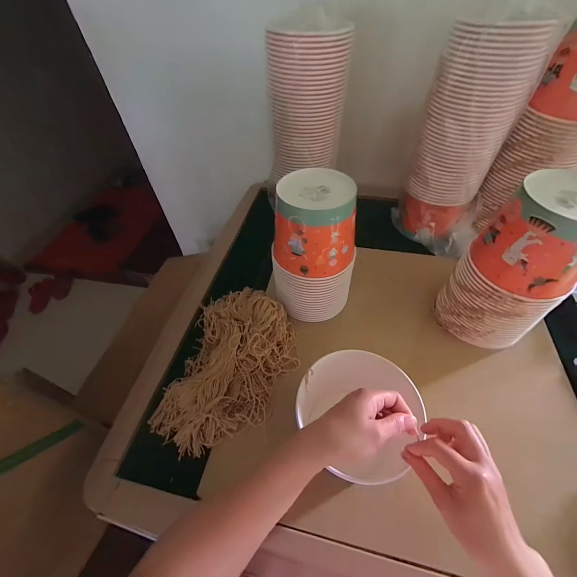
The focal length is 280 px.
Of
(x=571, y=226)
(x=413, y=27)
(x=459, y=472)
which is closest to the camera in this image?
(x=459, y=472)

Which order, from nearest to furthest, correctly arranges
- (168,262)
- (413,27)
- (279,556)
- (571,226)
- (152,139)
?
1. (571,226)
2. (279,556)
3. (413,27)
4. (152,139)
5. (168,262)

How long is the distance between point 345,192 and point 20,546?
0.785 metres

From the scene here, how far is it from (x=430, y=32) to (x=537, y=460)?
3.096ft

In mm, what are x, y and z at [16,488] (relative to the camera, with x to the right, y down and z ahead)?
(-411, 303, 423)

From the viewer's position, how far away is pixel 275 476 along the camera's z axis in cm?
29.6

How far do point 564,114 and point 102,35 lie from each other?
1.130 m

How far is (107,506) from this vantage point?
427mm

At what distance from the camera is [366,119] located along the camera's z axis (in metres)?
0.788

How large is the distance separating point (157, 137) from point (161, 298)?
23.58 inches

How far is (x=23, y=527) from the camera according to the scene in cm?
45.6

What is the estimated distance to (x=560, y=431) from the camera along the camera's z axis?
0.450 meters

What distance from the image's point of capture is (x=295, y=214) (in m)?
0.426

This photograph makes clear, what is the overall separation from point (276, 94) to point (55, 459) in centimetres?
78.2

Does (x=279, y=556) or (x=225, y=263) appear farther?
(x=225, y=263)

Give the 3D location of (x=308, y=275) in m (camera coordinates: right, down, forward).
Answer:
(0.035, -0.024, 0.494)

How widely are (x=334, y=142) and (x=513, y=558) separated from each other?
2.295 ft

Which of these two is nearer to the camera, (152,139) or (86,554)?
(86,554)

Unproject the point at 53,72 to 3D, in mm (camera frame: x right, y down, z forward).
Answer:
(-969, -891, 1153)

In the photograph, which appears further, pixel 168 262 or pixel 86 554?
pixel 168 262

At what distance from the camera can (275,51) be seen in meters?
0.515

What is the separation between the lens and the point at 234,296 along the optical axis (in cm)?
58.5

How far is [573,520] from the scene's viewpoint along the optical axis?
0.392m
